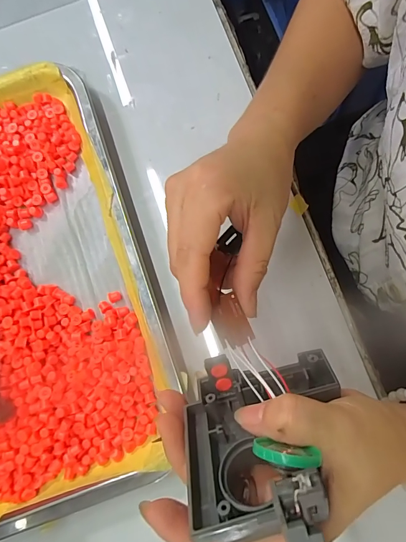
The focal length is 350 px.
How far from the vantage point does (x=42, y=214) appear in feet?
1.026

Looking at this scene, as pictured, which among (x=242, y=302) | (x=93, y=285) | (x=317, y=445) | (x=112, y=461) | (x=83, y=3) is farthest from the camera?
(x=83, y=3)

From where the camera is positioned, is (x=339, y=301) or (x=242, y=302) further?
(x=339, y=301)

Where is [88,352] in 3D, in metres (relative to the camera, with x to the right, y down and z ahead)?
(-0.086, 0.062, 0.281)

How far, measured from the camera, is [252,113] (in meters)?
0.227

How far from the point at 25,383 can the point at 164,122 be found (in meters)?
0.242

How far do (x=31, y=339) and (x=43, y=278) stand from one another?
5.0 cm

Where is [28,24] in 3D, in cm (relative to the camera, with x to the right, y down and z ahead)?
(-16.7, -24.1, 34.9)

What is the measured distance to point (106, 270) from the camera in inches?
11.57

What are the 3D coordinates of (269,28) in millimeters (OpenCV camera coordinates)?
(177, -627, 857)

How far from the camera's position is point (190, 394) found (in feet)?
0.850

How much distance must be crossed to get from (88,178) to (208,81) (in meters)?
0.140

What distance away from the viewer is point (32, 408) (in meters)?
0.277

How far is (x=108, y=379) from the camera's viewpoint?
275 millimetres

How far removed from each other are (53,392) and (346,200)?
305 mm

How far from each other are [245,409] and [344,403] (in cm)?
4.8

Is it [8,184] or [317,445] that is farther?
[8,184]

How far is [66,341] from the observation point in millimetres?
287

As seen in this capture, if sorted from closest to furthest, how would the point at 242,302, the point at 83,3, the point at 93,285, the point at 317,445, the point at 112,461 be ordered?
the point at 317,445, the point at 242,302, the point at 112,461, the point at 93,285, the point at 83,3

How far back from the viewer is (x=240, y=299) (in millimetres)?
185

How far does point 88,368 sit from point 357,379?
20.6cm

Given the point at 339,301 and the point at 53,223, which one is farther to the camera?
the point at 53,223

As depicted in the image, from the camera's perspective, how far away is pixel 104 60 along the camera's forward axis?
1.072 feet
